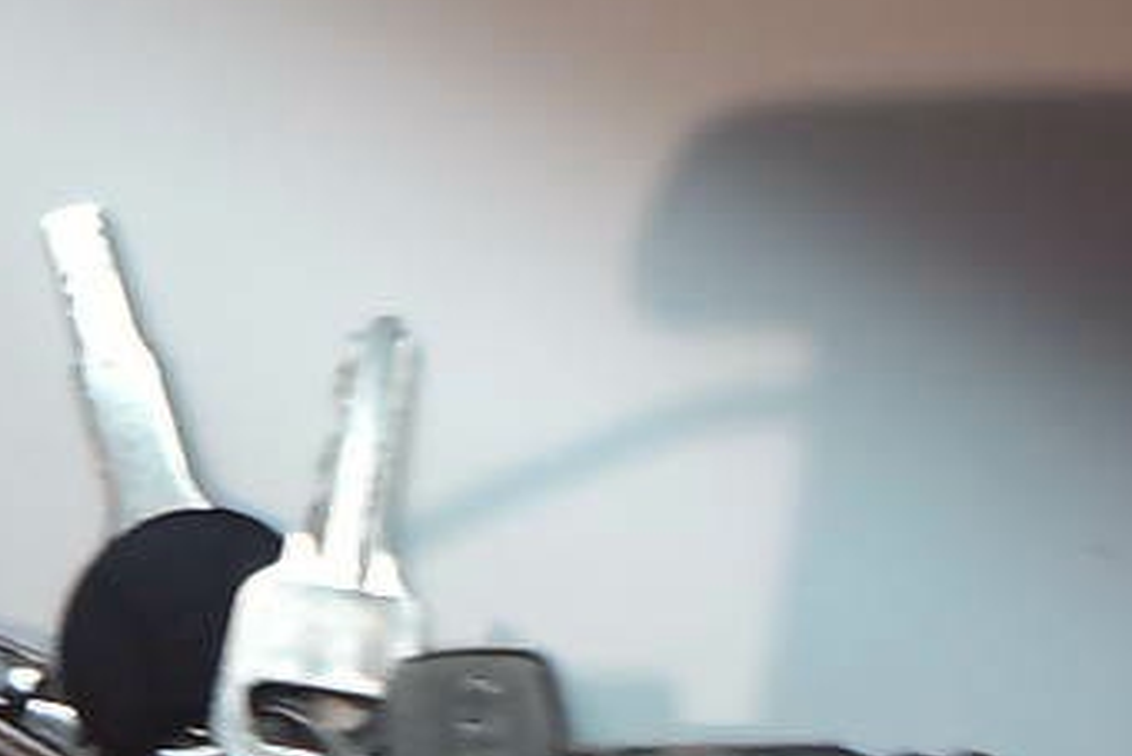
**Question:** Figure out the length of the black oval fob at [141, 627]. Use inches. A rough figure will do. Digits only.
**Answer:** 1

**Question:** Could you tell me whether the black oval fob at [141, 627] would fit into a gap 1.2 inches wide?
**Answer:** yes

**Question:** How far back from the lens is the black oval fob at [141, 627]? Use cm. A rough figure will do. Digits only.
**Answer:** 16

